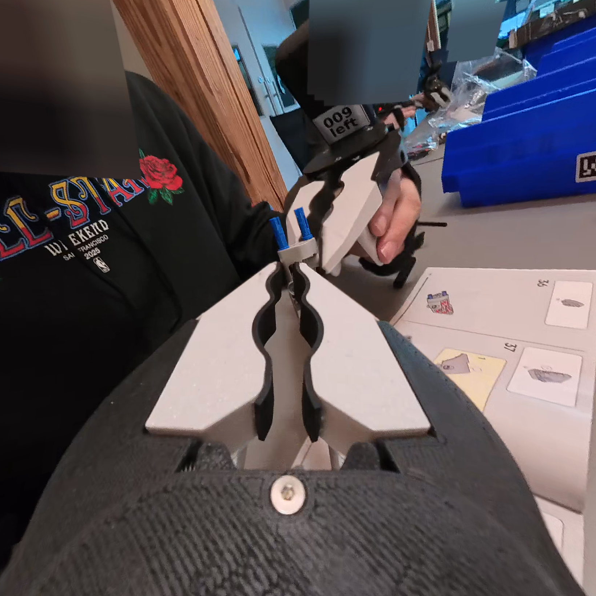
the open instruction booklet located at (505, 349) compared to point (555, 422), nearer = Point (555, 422)
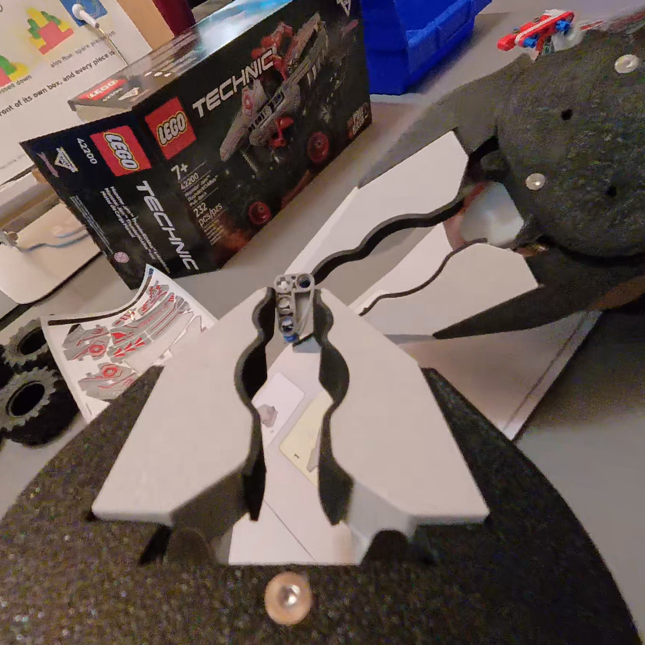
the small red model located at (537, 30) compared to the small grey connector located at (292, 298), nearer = The small grey connector
